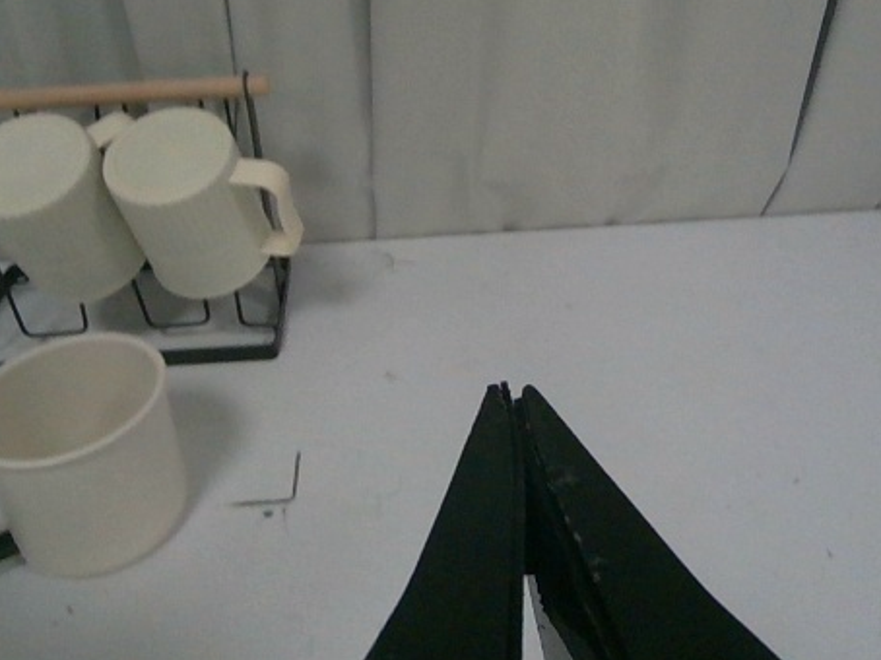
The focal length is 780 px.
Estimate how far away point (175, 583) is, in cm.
37.7
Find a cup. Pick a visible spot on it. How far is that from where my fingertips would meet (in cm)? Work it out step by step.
Where the fingertips would meet: pixel (478, 400), depth ≈ 10.0 cm
Cup: pixel (65, 429), depth ≈ 41.5 cm
Ahead = object depth - fingertip depth = 41.5 - 10.0 = 31.5 cm
Right of the fingertips ≈ -19.9 cm
Down from the fingertips ≈ 8.7 cm
Total distance = √(ahead² + right² + down²) = √(31.5² + (-19.9)² + 8.7²) = 38.3 cm
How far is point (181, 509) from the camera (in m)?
0.409
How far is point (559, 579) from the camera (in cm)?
7.0
